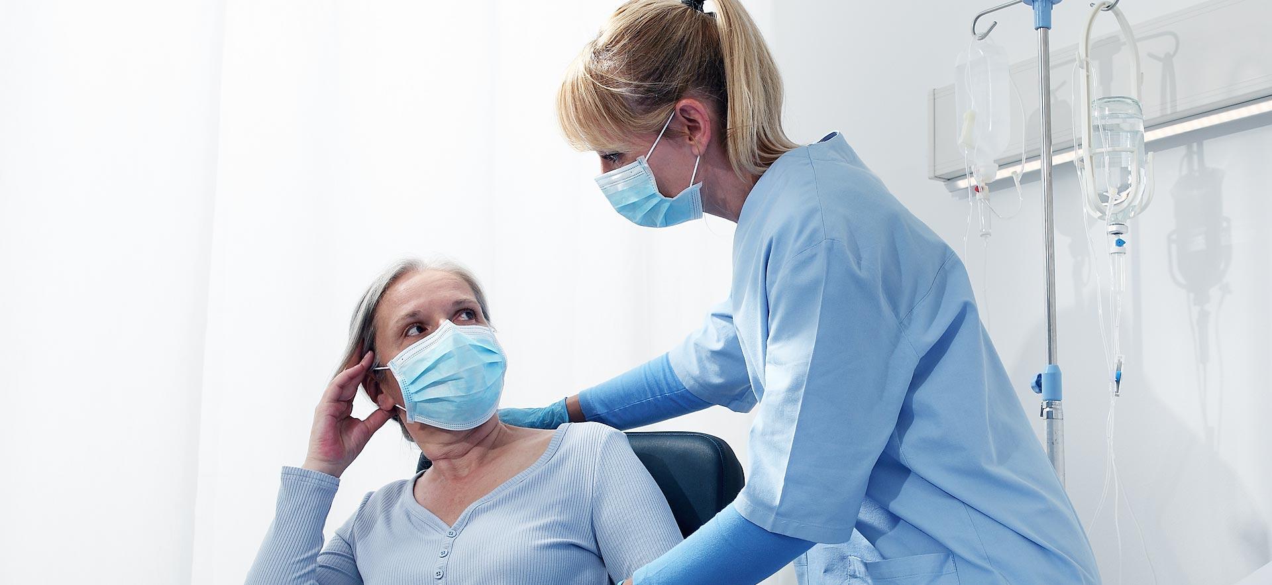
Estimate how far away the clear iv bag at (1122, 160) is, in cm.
180.2
